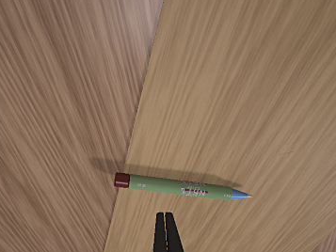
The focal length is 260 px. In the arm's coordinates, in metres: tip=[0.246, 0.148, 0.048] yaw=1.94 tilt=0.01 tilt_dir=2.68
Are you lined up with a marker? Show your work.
Marker: pixel (177, 186)
Where the gripper would land: (157, 149)
Gap right in the image: about 0.015 m
Gap up in the image: about -0.028 m
Image right, in the arm's axes = (cos(yaw), sin(yaw)) = (cos(1.94), sin(1.94)) = (-0.361, 0.933)
Image up, in the arm's axes = (-sin(yaw), cos(yaw)) = (-0.933, -0.361)
Move = gap right * image right + gap up * image up = 0.015 * (-0.361, 0.933) + (-0.028) * (-0.933, -0.361) = (0.021, 0.024) m
Target = tip + move = (0.246, 0.148) + (0.021, 0.024) = (0.267, 0.172) m
Distance to move = sqrt(0.021^2 + 0.024^2) = 0.032 m
Lined up (within 0.02 m)? 0.032 >= 0.02, so no
